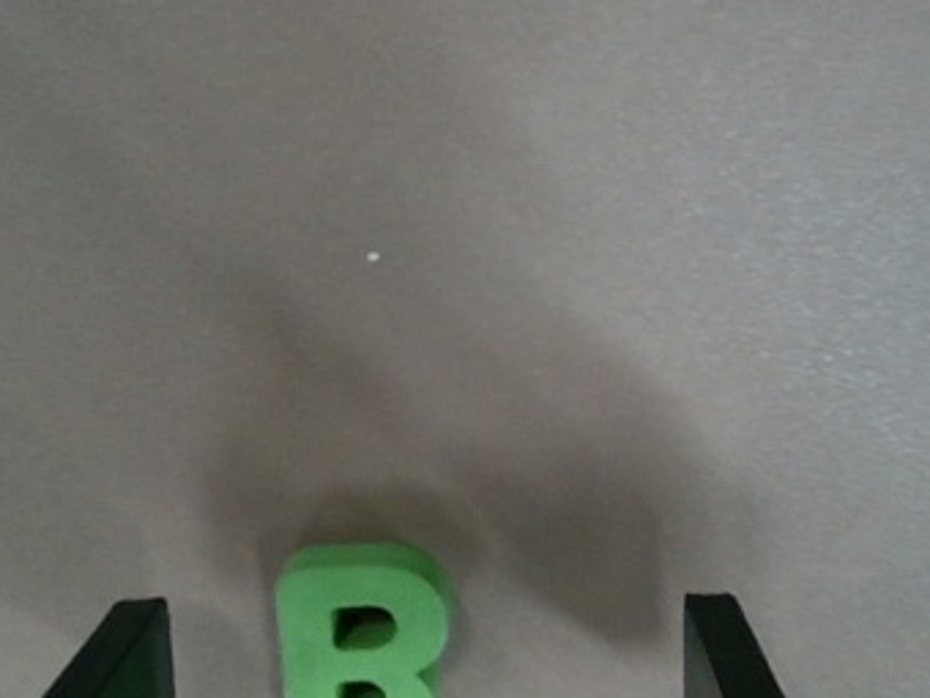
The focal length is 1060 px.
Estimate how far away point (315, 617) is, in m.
0.154
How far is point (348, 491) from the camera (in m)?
0.160
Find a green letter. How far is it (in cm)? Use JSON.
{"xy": [359, 609], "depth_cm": 16.1}
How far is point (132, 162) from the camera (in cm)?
15.1
